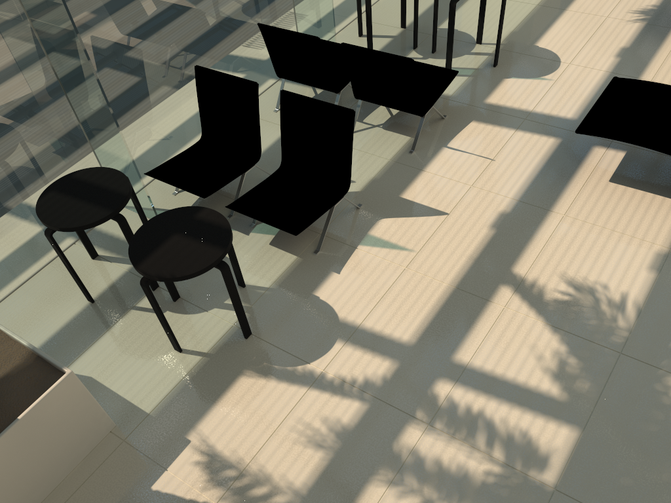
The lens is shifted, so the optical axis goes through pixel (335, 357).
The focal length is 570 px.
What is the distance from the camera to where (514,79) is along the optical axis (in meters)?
5.89

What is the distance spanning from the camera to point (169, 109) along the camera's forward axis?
5.26 metres

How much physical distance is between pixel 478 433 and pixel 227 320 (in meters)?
2.01

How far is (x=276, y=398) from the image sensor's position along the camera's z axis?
12.6 feet

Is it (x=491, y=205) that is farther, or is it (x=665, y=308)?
(x=491, y=205)

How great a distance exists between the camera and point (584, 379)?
372cm

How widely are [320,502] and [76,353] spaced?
222 cm

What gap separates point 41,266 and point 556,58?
5.53 m

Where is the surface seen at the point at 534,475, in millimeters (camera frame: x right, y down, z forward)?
(1171, 695, 3364)

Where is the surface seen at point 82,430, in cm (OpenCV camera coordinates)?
(-159, 46, 359)

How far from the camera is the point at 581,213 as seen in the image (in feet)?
15.2

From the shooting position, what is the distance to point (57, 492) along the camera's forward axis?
3583 millimetres

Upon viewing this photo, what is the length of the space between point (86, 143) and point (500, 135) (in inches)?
144

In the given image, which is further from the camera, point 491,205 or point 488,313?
point 491,205

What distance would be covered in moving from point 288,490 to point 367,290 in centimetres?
168

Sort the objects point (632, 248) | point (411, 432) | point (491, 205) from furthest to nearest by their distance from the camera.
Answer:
point (491, 205)
point (632, 248)
point (411, 432)

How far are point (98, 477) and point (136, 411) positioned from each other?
0.50 meters

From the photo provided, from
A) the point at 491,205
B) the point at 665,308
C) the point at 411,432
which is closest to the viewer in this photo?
the point at 411,432

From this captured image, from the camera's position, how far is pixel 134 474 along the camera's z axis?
11.8 feet

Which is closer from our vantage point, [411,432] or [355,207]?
[411,432]

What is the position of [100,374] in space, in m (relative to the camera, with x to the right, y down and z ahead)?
(-1.69, 0.12, 4.11)

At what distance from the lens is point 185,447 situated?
369cm

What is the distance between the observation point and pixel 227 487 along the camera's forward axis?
3.50 meters
